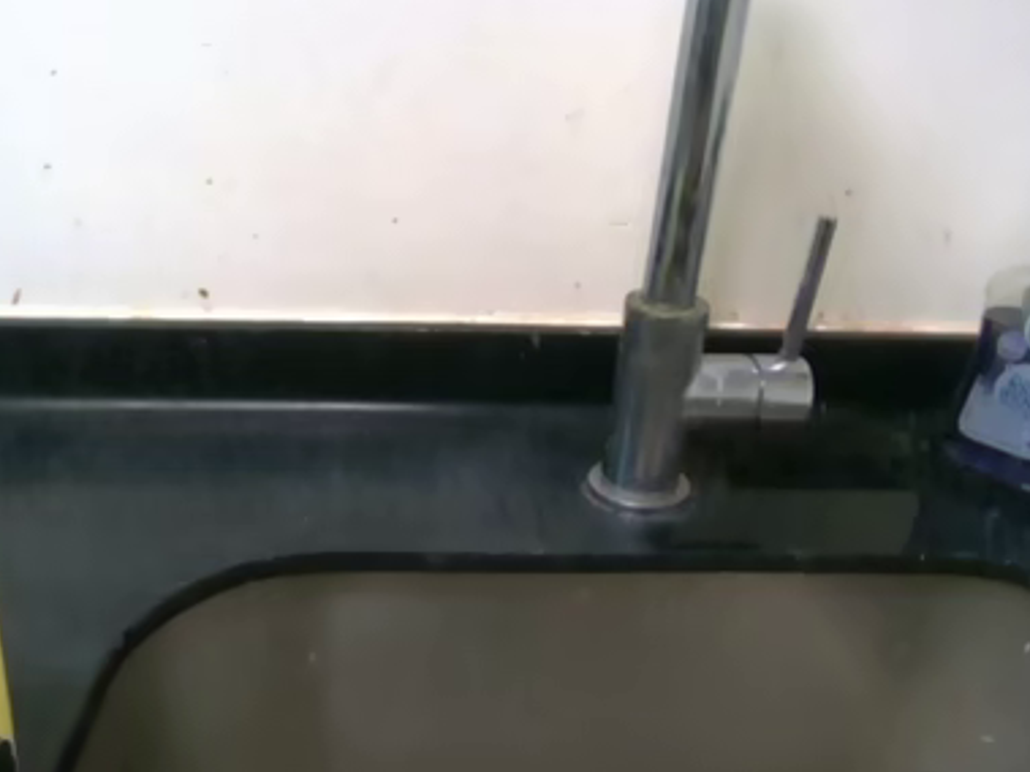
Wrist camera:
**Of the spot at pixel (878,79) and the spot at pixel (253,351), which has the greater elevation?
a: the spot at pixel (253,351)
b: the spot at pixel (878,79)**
b: the spot at pixel (878,79)

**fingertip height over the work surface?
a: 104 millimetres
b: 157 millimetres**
b: 157 millimetres

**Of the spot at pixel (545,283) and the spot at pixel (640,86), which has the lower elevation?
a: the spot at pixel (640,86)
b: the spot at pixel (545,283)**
b: the spot at pixel (545,283)

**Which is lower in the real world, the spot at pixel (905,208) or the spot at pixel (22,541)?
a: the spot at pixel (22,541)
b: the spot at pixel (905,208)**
a: the spot at pixel (22,541)

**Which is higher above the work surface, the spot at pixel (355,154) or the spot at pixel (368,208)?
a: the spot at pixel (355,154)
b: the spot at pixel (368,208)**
a: the spot at pixel (355,154)

